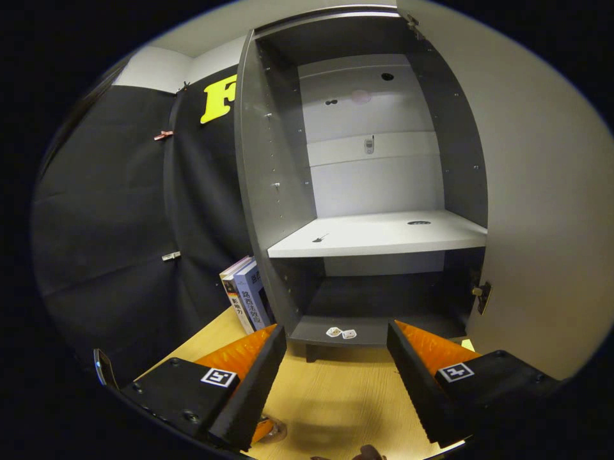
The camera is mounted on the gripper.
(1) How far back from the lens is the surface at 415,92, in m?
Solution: 0.388 meters.
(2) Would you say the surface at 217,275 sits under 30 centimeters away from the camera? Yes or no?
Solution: No.
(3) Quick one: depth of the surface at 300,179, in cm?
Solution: 46.3 centimeters.
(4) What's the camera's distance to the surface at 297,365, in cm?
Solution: 38.7 centimeters.
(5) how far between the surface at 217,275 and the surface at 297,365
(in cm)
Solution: 62.6 centimeters.
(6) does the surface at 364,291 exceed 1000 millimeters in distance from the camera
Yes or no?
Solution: No.
